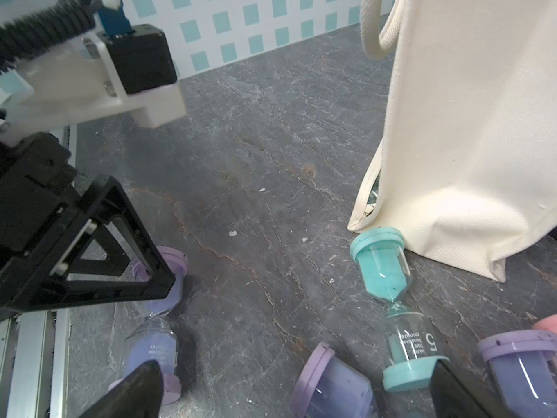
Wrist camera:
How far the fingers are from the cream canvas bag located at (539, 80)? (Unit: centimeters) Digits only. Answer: 17.6
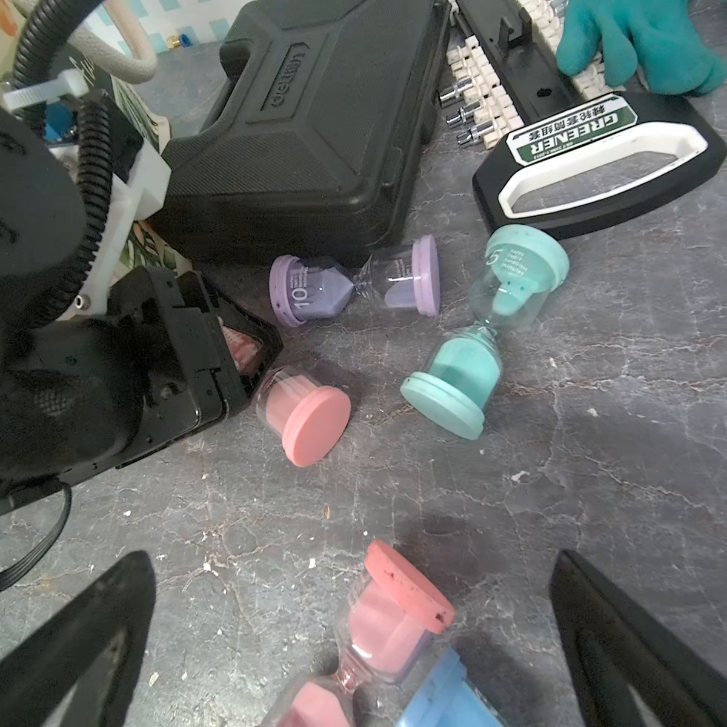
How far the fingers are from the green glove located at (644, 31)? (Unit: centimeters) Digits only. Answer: 35.0
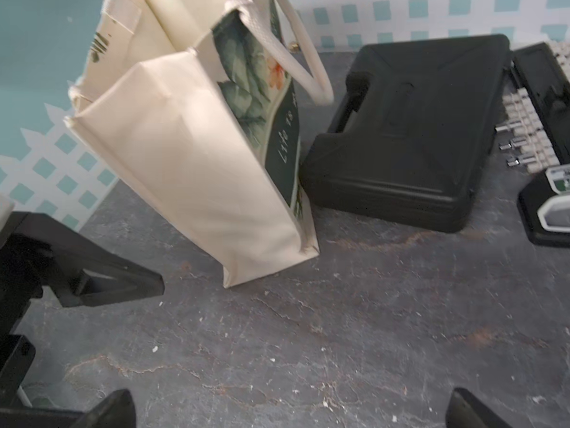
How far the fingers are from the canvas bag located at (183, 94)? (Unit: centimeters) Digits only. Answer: 22.6
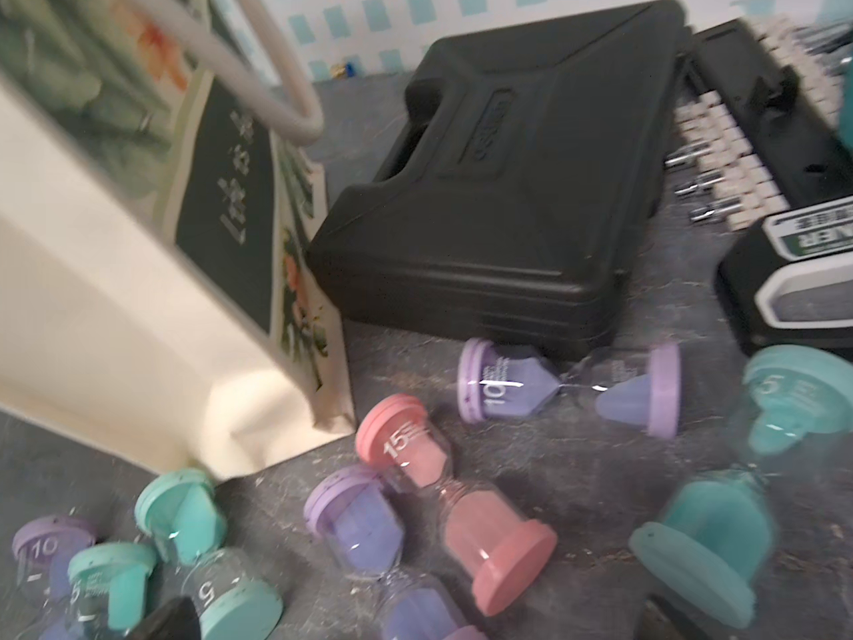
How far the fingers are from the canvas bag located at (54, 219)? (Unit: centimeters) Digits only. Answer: 19.4
